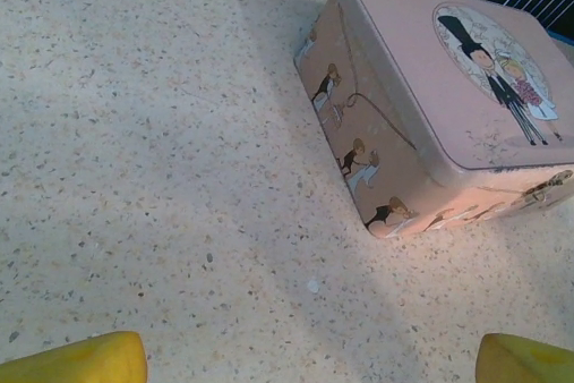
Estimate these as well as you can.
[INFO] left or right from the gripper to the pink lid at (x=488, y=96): Right.
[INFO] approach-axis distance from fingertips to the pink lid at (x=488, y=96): 231 mm.
